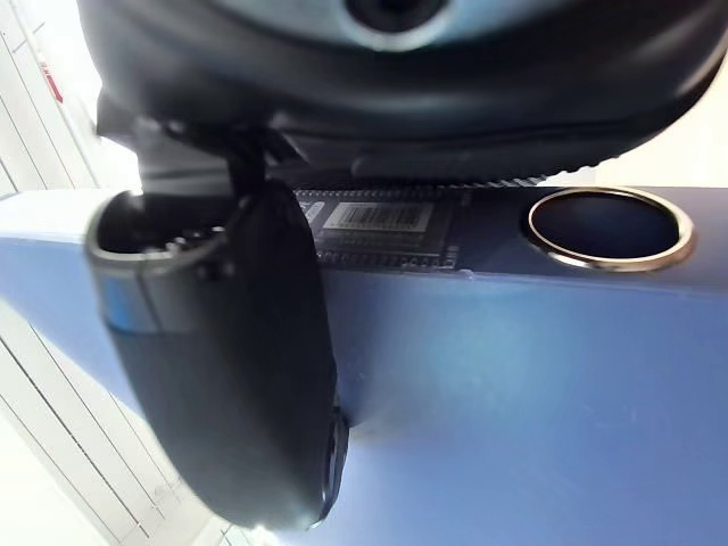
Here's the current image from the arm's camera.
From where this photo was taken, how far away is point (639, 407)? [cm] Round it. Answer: 8 centimeters.
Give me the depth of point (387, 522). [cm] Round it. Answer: 13 centimeters.
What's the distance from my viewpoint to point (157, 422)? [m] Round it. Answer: 0.06 meters.
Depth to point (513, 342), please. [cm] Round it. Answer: 7 centimeters.
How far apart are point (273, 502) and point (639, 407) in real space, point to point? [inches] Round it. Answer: 3 inches.
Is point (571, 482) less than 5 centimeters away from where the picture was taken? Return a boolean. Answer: False
